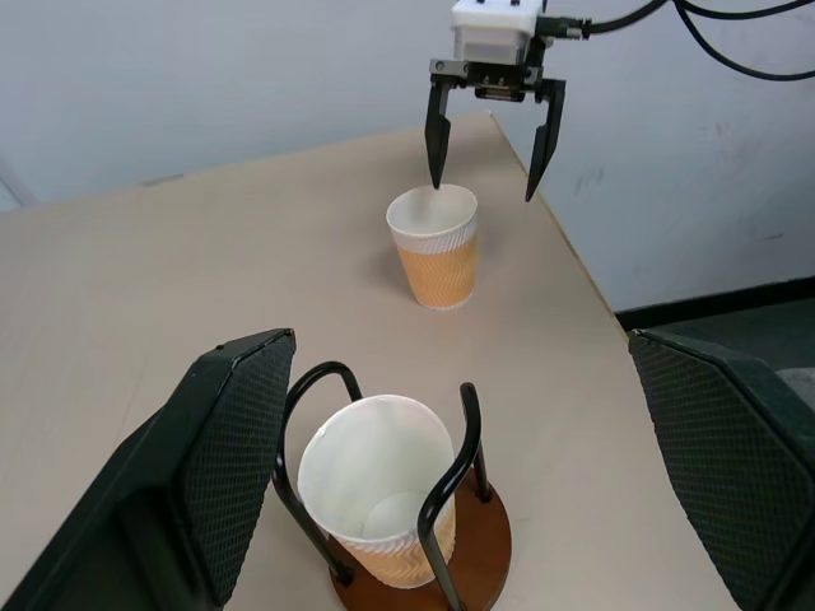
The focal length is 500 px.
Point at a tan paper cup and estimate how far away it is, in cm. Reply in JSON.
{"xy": [372, 465], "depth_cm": 26.9}
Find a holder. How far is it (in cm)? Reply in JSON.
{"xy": [471, 584], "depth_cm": 25.8}
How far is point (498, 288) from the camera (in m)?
0.421
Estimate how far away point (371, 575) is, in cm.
26.7
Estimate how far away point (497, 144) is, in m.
0.579
